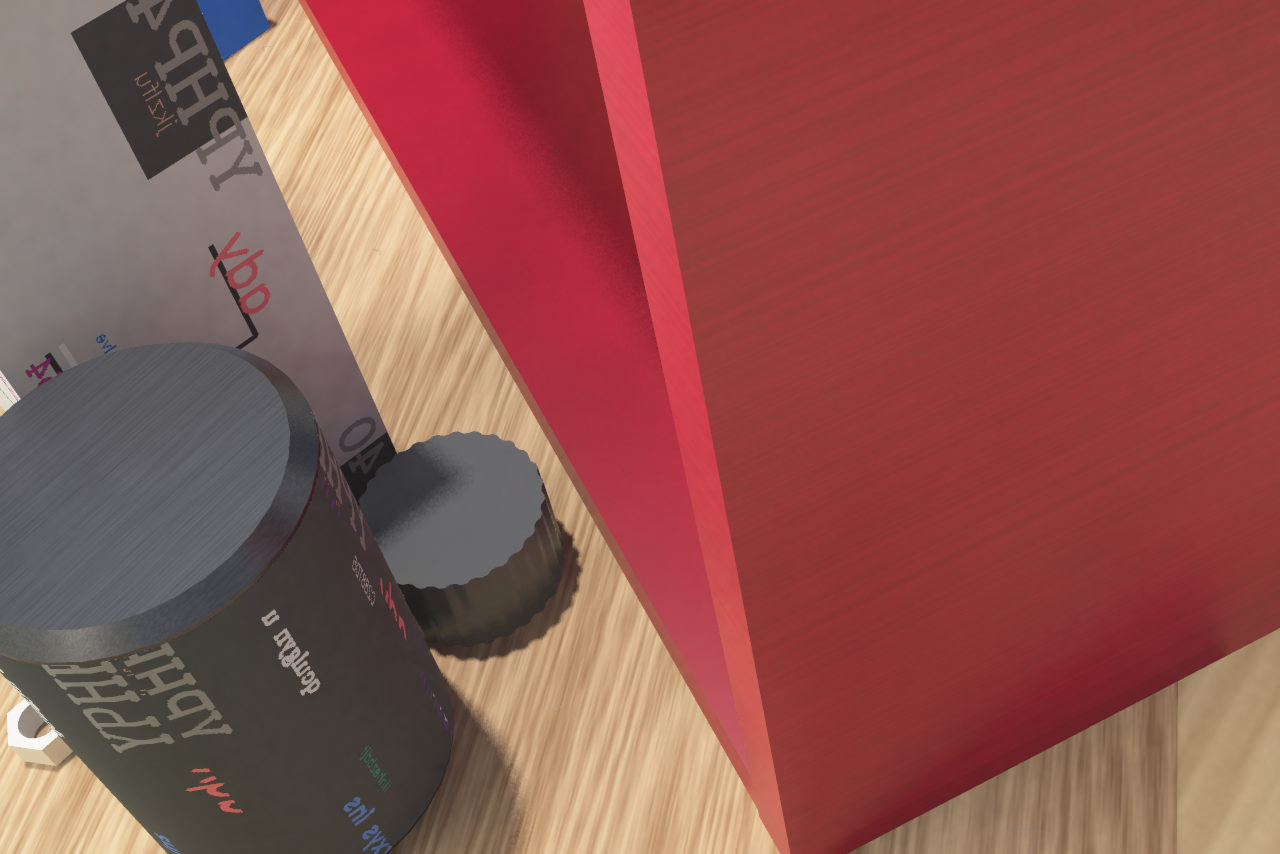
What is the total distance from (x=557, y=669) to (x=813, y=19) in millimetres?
229

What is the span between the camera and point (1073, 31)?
19.0 cm

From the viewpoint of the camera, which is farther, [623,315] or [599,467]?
[623,315]

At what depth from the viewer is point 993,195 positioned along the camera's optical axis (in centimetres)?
20.4

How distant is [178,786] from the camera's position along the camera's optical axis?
0.978 feet

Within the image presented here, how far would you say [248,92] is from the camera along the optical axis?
540mm

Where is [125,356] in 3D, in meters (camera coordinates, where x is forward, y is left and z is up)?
(0.303, 0.101, 0.014)

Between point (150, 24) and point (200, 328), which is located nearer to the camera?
point (150, 24)

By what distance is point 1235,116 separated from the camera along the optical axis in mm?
215

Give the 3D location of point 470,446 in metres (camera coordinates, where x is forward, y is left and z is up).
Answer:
(0.386, 0.042, -0.005)

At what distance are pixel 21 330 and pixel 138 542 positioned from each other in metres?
0.07

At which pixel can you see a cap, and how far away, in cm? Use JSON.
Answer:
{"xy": [466, 536], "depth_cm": 36.8}

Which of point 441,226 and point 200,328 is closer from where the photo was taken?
point 200,328

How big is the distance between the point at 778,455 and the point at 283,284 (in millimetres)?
166

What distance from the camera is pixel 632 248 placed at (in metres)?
0.44

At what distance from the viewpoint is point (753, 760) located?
0.31 metres

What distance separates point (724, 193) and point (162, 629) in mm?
136

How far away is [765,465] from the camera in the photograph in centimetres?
22.3
